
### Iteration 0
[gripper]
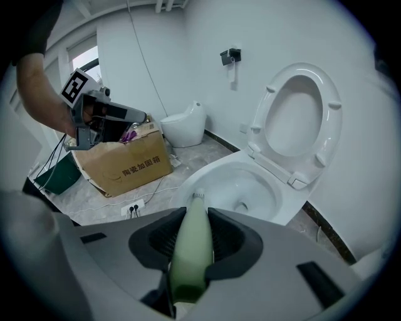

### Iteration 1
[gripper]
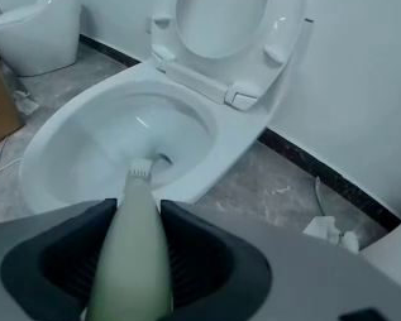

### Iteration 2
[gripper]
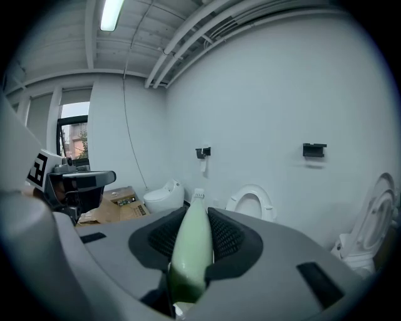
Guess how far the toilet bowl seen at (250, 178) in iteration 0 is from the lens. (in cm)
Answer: About 45.5 centimetres.
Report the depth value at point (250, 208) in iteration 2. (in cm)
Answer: About 60.9 centimetres.
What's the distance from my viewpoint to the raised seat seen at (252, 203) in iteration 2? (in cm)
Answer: About 60.8 centimetres.
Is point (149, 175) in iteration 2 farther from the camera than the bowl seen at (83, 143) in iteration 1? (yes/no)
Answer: Yes.
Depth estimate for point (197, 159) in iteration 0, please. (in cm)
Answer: About 115.4 centimetres.
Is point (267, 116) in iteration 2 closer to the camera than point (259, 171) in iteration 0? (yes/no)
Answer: No.
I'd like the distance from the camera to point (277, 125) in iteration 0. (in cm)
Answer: About 32.7 centimetres.
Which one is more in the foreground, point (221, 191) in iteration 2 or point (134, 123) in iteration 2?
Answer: Point (221, 191) in iteration 2.
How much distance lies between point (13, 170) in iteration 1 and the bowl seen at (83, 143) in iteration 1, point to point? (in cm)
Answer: About 53.1 centimetres.
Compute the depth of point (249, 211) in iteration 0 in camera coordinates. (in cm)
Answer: About 44.4 centimetres.
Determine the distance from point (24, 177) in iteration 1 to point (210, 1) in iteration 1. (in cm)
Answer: About 55.0 centimetres.
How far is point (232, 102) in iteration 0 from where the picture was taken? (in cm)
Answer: About 89.2 centimetres.
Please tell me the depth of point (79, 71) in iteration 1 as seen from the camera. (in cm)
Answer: About 102.1 centimetres.
